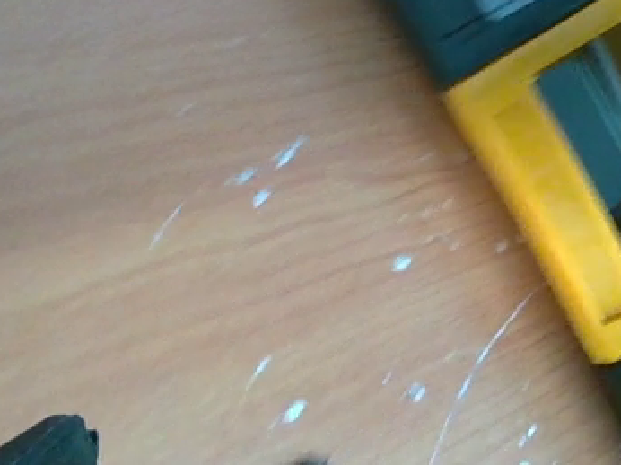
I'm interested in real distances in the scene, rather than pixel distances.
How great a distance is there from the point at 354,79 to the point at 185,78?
0.07 meters

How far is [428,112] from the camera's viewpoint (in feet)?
0.92

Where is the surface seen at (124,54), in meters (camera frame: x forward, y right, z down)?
(0.226, -0.059, -0.057)

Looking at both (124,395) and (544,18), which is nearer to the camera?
(124,395)

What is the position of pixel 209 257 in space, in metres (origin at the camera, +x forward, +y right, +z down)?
(0.226, -0.032, 0.008)

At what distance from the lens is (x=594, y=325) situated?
0.26 meters

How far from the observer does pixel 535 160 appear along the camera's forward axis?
0.25m

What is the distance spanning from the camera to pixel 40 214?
8.06 inches

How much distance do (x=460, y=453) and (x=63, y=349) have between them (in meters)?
0.14

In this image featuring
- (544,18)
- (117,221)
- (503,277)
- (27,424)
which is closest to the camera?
(27,424)

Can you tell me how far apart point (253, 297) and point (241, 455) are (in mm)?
49

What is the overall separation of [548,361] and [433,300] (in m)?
0.06

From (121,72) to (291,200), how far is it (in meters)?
0.07

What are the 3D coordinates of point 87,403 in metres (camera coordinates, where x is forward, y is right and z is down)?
(0.201, -0.062, 0.047)

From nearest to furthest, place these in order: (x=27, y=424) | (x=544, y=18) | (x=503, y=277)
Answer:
(x=27, y=424) < (x=544, y=18) < (x=503, y=277)

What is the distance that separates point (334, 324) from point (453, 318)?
5.2 cm

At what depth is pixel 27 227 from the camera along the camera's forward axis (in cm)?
20.3

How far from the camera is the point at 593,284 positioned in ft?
0.84

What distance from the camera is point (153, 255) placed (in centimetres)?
21.8

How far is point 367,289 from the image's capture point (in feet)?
0.82

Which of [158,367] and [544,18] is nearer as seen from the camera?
[158,367]

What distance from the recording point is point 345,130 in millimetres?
260

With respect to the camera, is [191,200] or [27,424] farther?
[191,200]
